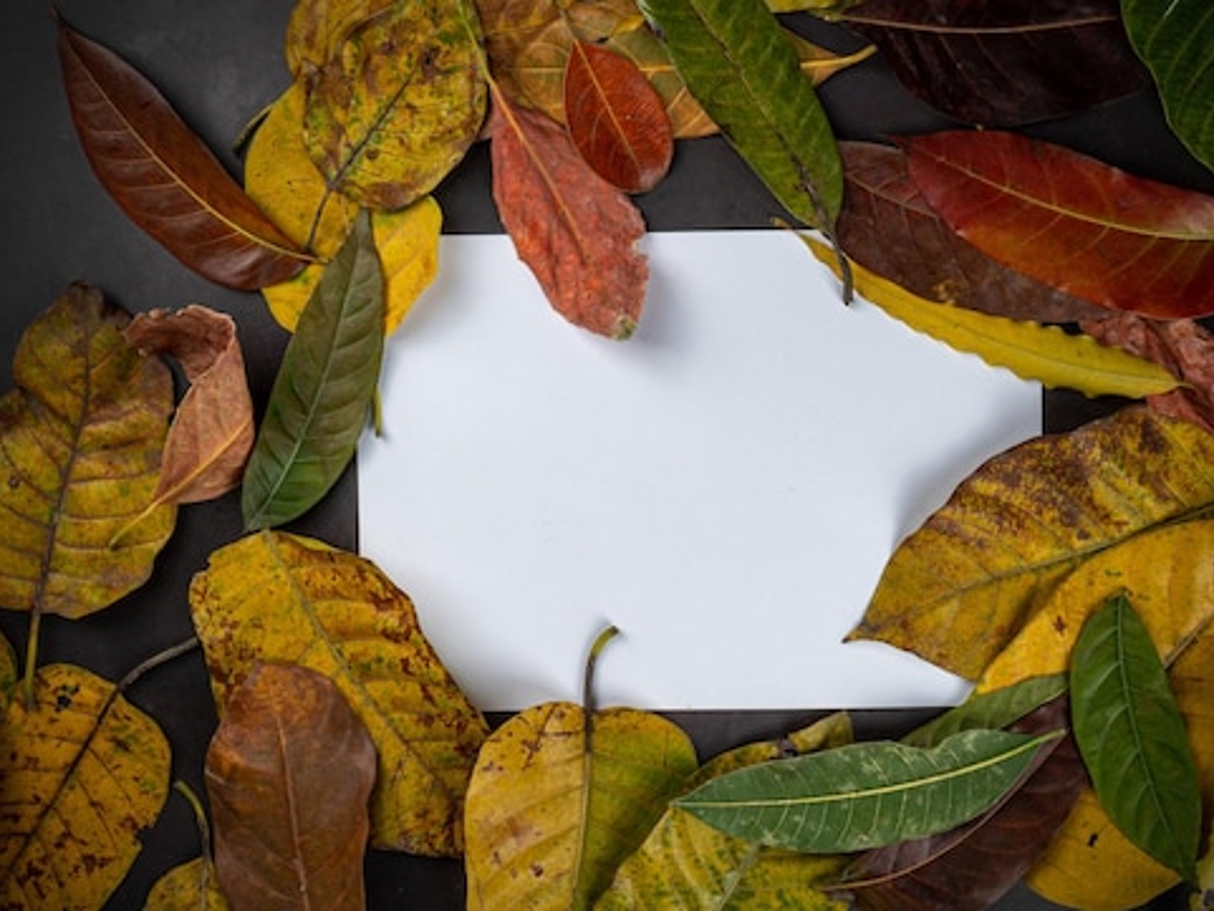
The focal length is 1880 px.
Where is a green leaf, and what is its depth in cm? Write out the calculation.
Position in the image: (866, 791)
Endpoints: (680, 806), (1053, 745)
Size in pixels = sqrt((1053 - 680)^2 + (806 - 745)^2) = 378 px
Physical size ≈ 15.5 cm
Depth = focal length * physical size / size in pixels = 1880 * 15.5 / 378 = 77.1 cm
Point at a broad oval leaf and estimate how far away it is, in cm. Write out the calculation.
Position in the image: (1038, 528)
Endpoints: (851, 634), (1205, 432)
Size in pixels = sqrt((1205 - 851)^2 + (634 - 432)^2) = 408 px
Physical size ≈ 17.2 cm
Depth = focal length * physical size / size in pixels = 1880 * 17.2 / 408 = 79.3 cm
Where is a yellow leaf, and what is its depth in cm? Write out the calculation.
Position in the image: (1010, 339)
Endpoints: (803, 238), (1167, 389)
Size in pixels = sqrt((1167 - 803)^2 + (389 - 238)^2) = 394 px
Physical size ≈ 16.7 cm
Depth = focal length * physical size / size in pixels = 1880 * 16.7 / 394 = 79.7 cm
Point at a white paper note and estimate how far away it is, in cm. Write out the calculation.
Position in the image: (667, 478)
Endpoints: (359, 488), (1041, 427)
Size in pixels = sqrt((1041 - 359)^2 + (488 - 427)^2) = 685 px
Physical size ≈ 29.8 cm
Depth = focal length * physical size / size in pixels = 1880 * 29.8 / 685 = 81.8 cm
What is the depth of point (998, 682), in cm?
79.3
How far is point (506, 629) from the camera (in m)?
0.823
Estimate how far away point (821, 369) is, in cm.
81.7
